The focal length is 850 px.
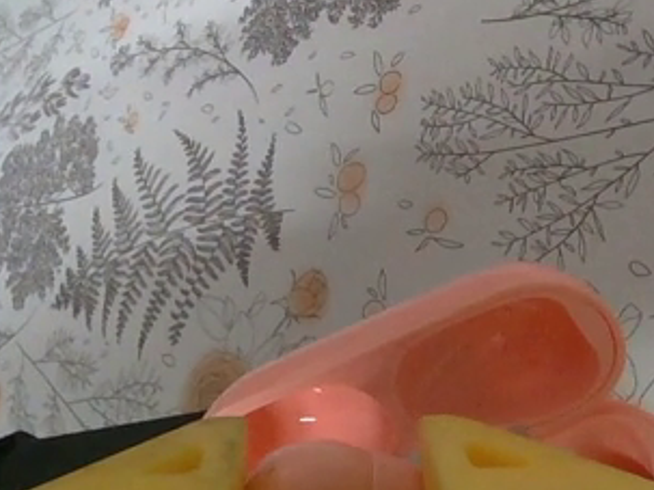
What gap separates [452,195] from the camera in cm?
27.3

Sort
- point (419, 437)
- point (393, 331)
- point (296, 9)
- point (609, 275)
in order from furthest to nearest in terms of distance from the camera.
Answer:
point (296, 9) → point (609, 275) → point (393, 331) → point (419, 437)

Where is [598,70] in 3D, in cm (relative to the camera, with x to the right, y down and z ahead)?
(8.1, -5.2, 24.6)

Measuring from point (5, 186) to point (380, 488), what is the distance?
17.57 inches

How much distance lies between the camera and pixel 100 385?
1.239ft

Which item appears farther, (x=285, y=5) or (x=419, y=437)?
(x=285, y=5)

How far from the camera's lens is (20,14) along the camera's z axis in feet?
1.785

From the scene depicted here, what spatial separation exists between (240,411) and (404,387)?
22mm

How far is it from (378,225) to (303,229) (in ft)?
0.118

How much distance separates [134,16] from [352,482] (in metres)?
0.390

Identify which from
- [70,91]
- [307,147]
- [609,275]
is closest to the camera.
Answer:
[609,275]

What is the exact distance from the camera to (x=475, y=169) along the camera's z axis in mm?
268

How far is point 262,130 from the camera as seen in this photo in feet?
1.130

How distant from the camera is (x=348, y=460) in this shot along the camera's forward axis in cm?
9.4

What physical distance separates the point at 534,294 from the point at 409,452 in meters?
0.027

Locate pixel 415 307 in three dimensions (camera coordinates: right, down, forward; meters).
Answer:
(0.011, 0.008, 0.111)

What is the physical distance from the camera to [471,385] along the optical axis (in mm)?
112

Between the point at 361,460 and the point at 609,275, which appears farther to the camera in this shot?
the point at 609,275

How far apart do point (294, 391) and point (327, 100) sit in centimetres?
22.2

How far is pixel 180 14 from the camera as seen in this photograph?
0.409 metres

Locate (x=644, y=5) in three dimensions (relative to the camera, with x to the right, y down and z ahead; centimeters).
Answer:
(9.3, -7.0, 24.0)

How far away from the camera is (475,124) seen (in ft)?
0.892

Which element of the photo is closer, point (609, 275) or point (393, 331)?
point (393, 331)
